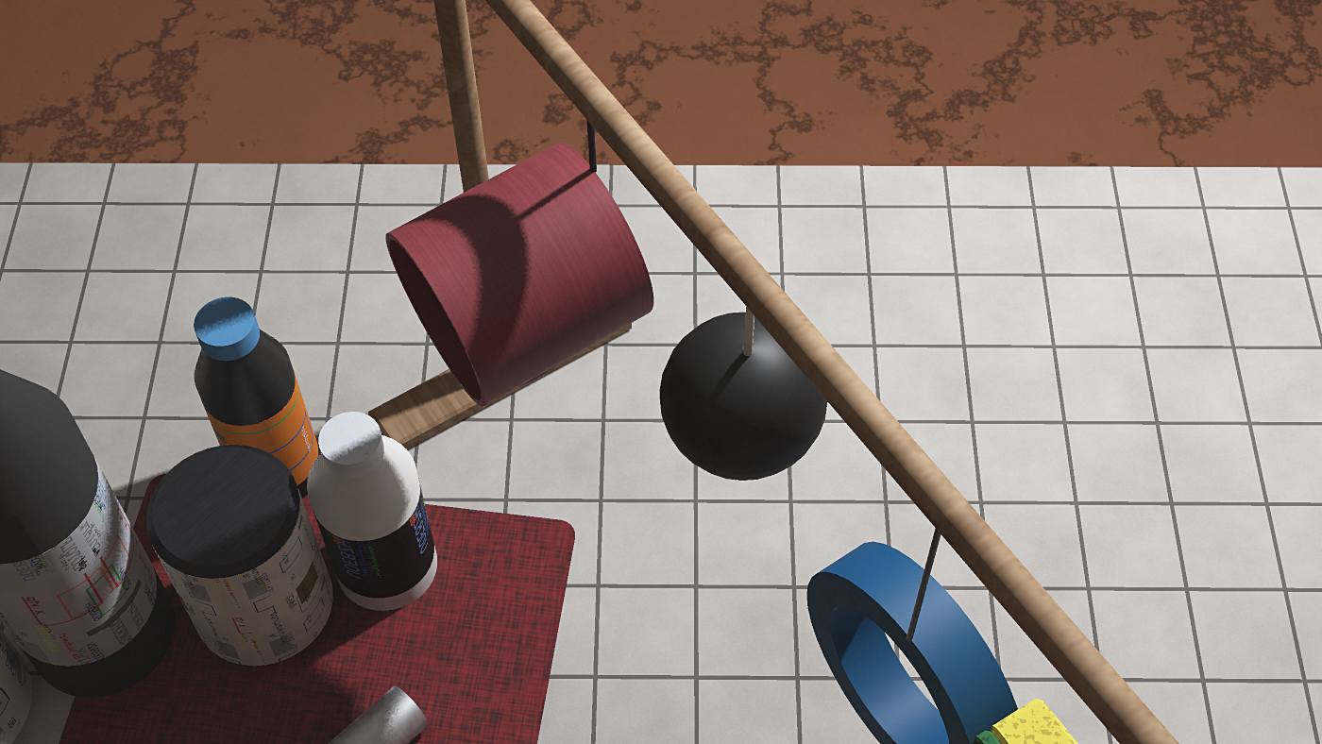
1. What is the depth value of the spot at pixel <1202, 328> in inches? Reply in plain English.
Looks like 40.6 in.
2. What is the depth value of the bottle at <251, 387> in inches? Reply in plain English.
Looks like 34.5 in.
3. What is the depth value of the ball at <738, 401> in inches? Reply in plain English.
Looks like 25.7 in.
